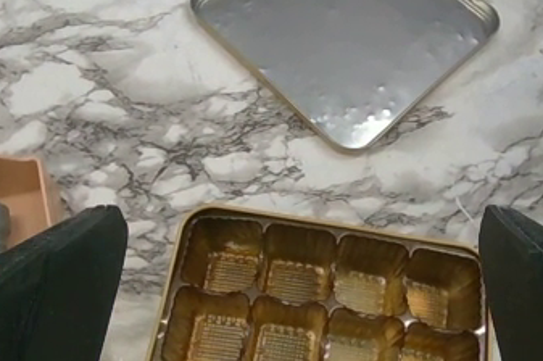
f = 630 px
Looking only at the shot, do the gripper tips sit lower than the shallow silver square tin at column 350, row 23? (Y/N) Y.
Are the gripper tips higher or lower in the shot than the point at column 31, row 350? The gripper tips are higher in the shot.
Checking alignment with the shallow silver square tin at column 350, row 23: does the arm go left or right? Should be right.
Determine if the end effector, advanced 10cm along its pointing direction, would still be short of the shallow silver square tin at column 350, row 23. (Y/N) Y
